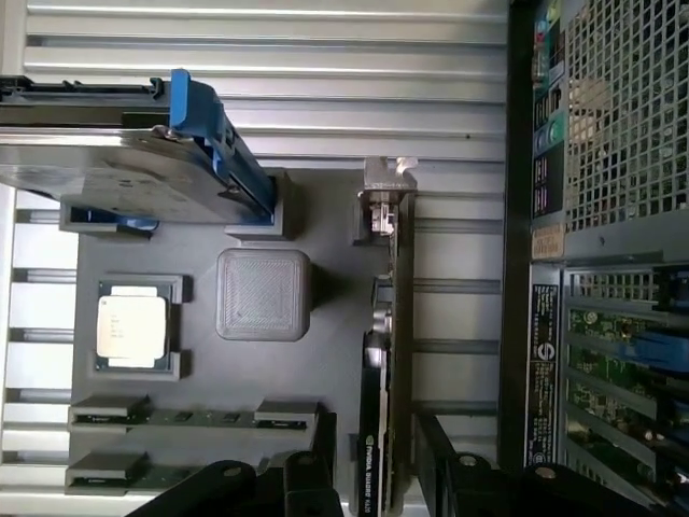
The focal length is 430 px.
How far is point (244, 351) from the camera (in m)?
0.266
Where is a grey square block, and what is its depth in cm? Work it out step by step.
Pixel: (263, 295)
Opposite edges: (217, 294), (310, 296)
Size in the image = sqrt((310 - 217)^2 + (296 - 294)^2) = 93 px
Actual size ≈ 2.9 cm
Depth = focal length * actual size / size in the image = 430 * 2.9 / 93 = 13.4 cm
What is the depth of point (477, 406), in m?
0.269
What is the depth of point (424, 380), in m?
0.271
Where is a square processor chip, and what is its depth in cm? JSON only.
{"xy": [135, 326], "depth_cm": 25.3}
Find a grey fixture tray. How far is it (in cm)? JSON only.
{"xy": [335, 355], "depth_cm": 26.6}
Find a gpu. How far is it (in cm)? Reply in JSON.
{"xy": [389, 346], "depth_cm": 19.6}
